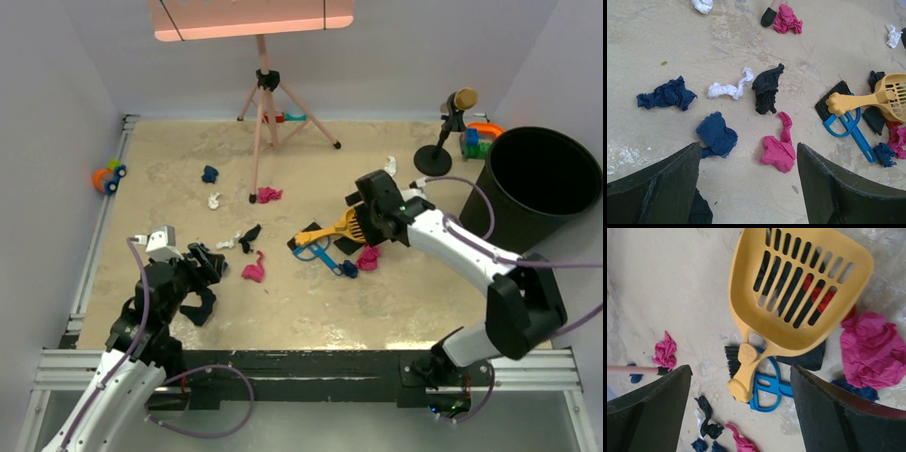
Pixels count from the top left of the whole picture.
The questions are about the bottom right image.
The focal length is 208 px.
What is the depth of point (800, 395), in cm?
12.3
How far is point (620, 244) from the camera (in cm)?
33.2
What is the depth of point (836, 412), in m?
0.077
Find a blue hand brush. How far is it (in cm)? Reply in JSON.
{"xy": [766, 387], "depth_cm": 28.3}
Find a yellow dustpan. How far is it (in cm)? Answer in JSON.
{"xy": [794, 289], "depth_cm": 18.3}
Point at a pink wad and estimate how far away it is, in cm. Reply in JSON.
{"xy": [873, 350], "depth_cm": 15.9}
